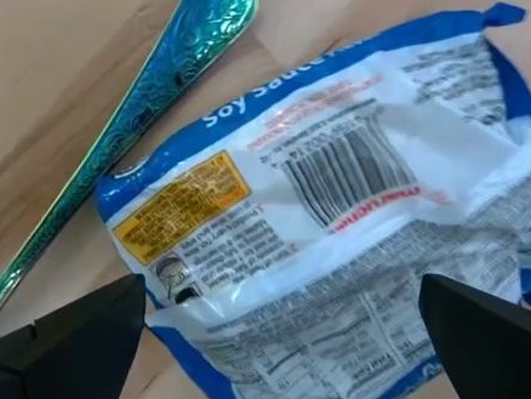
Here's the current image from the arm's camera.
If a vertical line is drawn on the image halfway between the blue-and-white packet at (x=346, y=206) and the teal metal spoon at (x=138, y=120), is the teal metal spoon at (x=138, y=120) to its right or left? Left.
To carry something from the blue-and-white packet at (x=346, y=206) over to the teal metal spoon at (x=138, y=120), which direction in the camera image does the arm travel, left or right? Left.
